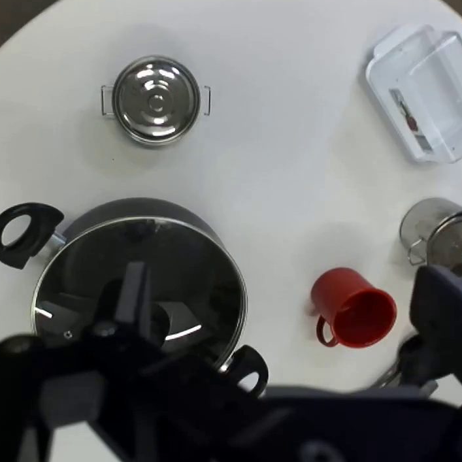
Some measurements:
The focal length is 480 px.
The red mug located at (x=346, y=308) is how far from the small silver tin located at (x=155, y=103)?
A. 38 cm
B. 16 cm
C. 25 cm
A
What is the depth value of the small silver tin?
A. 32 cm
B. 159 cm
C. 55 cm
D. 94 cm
C
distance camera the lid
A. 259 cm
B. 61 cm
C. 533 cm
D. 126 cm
B
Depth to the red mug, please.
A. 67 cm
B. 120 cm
A
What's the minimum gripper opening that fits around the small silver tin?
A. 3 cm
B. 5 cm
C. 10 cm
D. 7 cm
C
